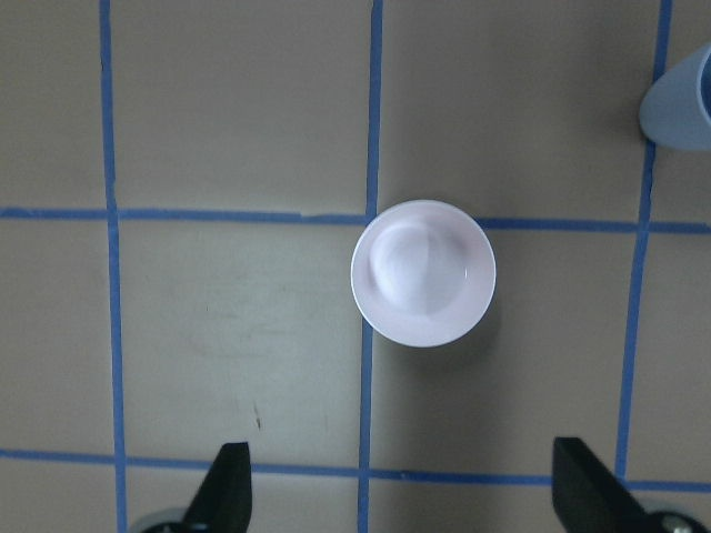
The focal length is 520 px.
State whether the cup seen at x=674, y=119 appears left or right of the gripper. Right
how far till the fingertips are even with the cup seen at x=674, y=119 ~260 mm
